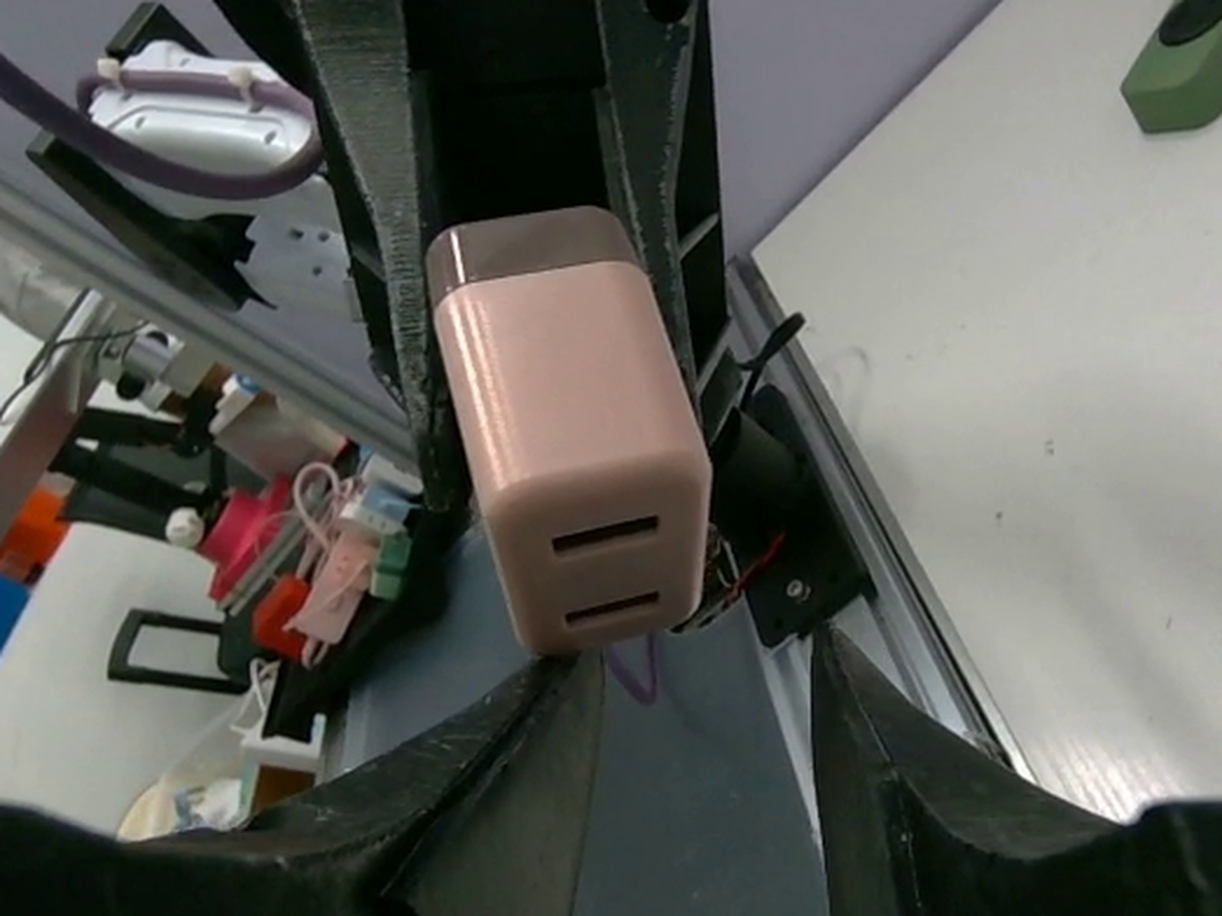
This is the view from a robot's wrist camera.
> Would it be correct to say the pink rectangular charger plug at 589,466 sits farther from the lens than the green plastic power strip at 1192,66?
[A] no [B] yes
[A]
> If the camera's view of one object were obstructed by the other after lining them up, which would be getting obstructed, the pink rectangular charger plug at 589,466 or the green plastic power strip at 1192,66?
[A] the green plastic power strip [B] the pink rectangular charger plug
[A]
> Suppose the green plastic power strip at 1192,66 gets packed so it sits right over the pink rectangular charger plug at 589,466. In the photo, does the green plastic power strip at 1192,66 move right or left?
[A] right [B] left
[B]
